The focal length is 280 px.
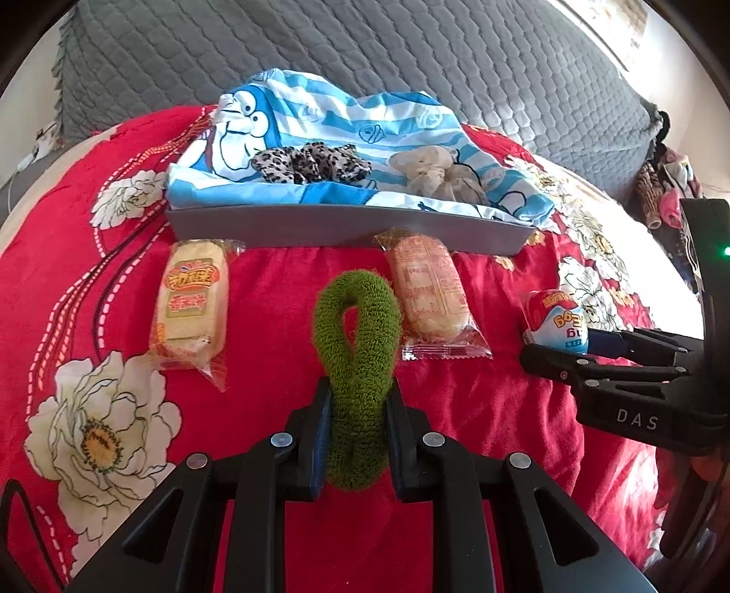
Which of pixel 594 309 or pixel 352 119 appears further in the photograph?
pixel 352 119

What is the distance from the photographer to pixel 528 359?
0.15 meters

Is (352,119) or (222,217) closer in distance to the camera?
(222,217)

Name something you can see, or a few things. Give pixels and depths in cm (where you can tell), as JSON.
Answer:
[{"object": "grey quilted cover", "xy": [365, 50]}, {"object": "grey tray", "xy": [347, 231], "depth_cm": 19.4}, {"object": "cream scrunchie", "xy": [438, 176], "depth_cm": 22.3}, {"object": "leopard scrunchie", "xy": [310, 162], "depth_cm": 21.1}, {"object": "green fuzzy scrunchie", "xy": [358, 347], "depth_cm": 11.1}, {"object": "blue cartoon cloth", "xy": [329, 119], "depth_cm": 29.5}]

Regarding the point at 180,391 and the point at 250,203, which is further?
the point at 250,203

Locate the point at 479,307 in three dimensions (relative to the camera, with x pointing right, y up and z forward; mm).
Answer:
(83, 4, 186)

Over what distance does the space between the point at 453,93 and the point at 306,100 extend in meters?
0.44

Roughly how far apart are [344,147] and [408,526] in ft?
0.96

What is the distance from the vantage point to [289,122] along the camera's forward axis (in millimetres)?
281

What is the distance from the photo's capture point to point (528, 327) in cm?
16.6

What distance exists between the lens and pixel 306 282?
18.2 centimetres

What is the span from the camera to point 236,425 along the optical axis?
0.12 meters

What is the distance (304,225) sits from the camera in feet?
0.61

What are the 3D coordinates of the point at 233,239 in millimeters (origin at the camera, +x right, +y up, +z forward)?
(-90, 52, 180)

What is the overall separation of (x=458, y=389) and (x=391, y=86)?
61.9 centimetres

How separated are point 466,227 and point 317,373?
0.15 metres

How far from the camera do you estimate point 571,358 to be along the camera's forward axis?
0.12 metres

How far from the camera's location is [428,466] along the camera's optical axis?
0.236 ft
